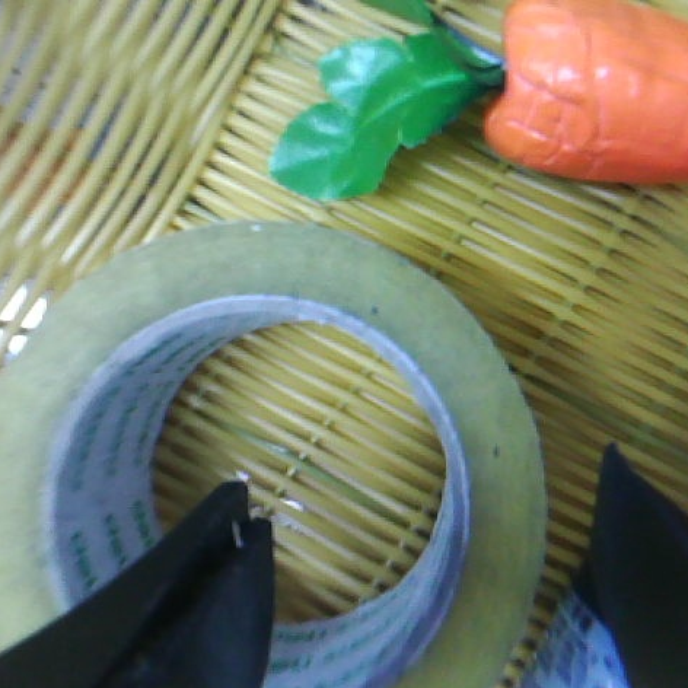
Question: Is the arm lined up on the tape at (60, 516), give or take 40 mm?
Answer: No

Question: Is the arm lined up on the carrot at (624, 94), give or take 39 mm?
Answer: No

Question: Is the arm lined up on the yellow basket at (124, 123), give or take 40 mm?
Answer: No

Question: How far forward, along the gripper's axis, is the carrot at (624, 94) from the tips of the jaws in millimeters?
Answer: 64 mm

Question: The yellow basket at (124, 123) — how far ahead of the fingertips along the approach axis in millimeters?
Answer: 82 mm

Question: How far does the arm still need to advance before the fingertips are even with the tape at (60, 516) in millimeters?
Answer: 20 mm

